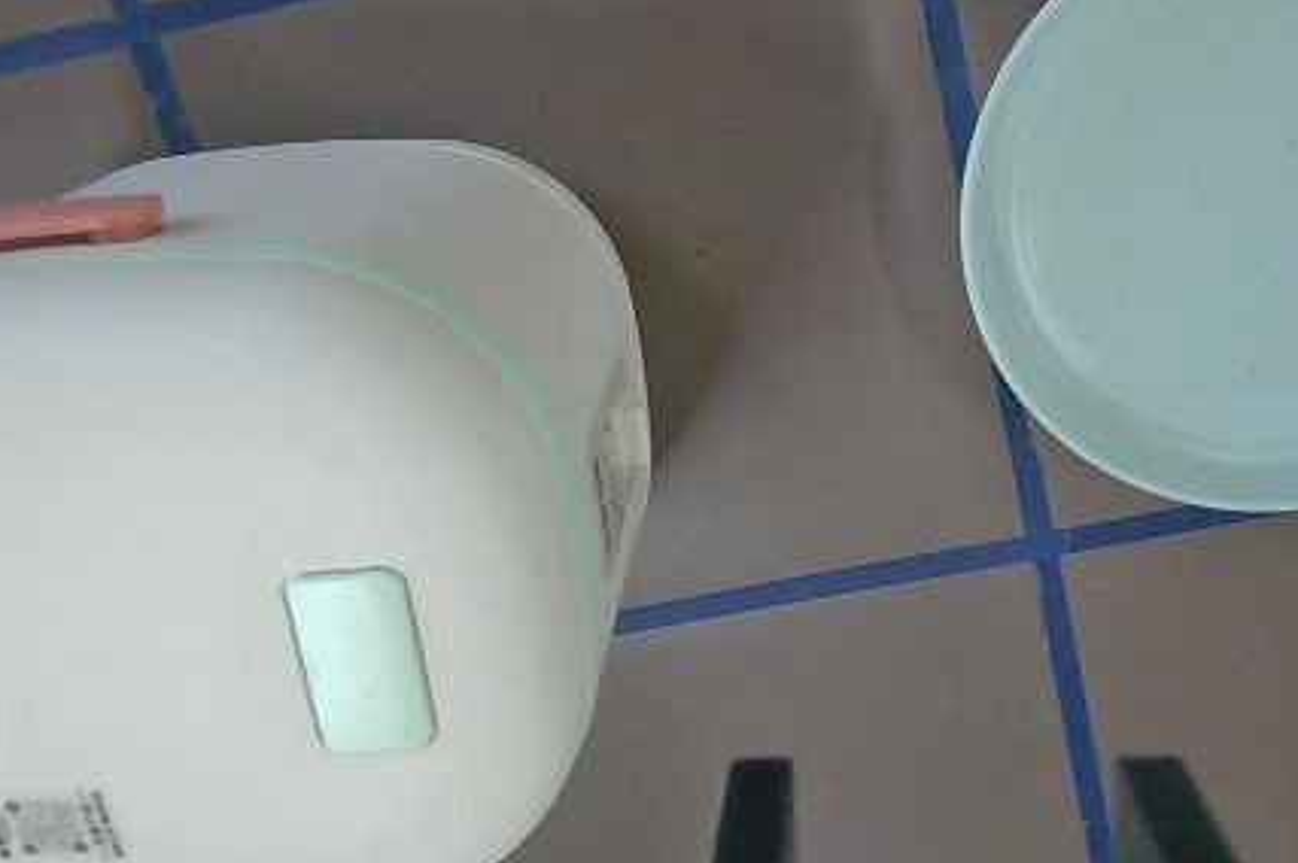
Prompt: For my lab report, what is the width of the button near (351,621)?
A: 26 mm
B: 8 mm
C: 14 mm
D: 4 mm
Response: A

Prompt: Compute the depth of the button near (351,621) in camera coordinates.
A: 1066 mm
B: 558 mm
C: 153 mm
D: 292 mm
Response: D

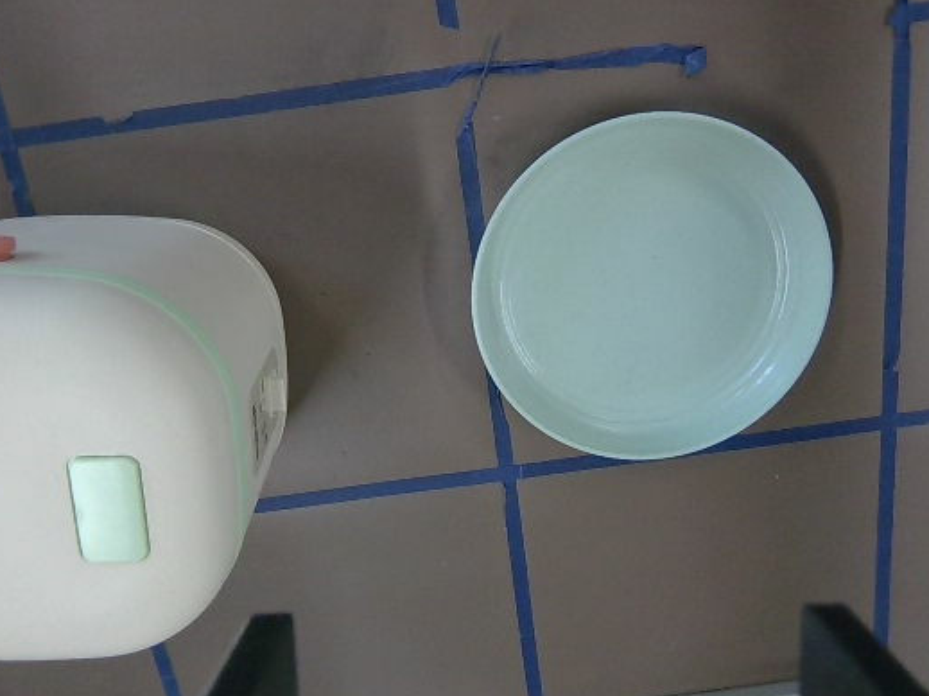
Prompt: Compute the depth of the button in camera coordinates.
A: 529 mm
B: 911 mm
C: 1571 mm
D: 307 mm
Response: D

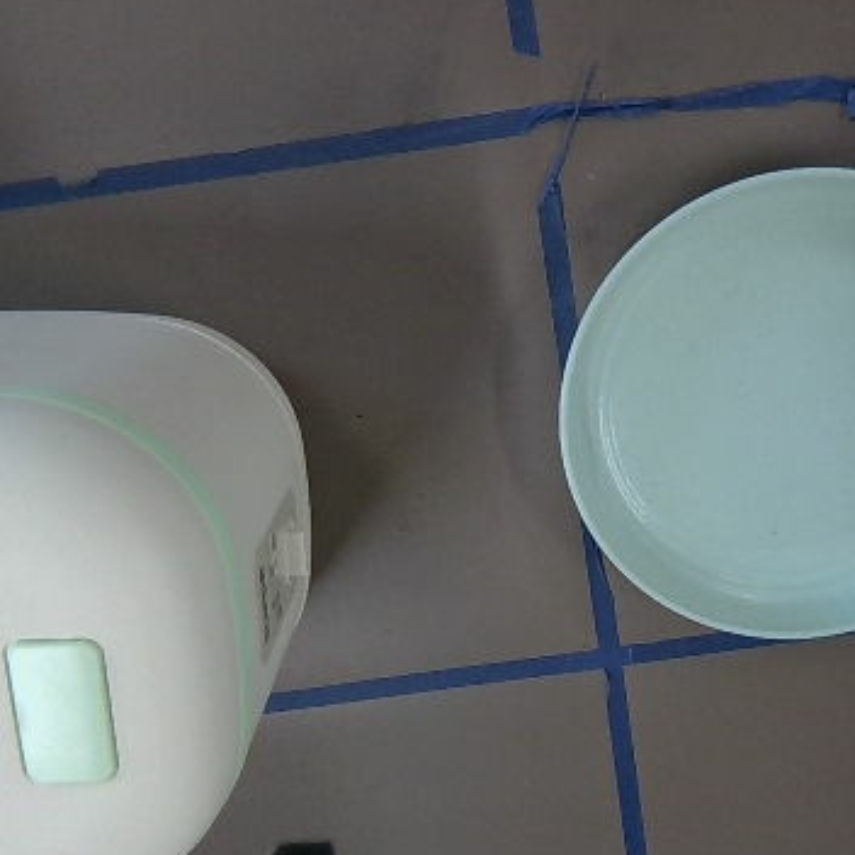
Prompt: Compute the depth of the button in camera coordinates.
A: 202 mm
B: 308 mm
Response: B

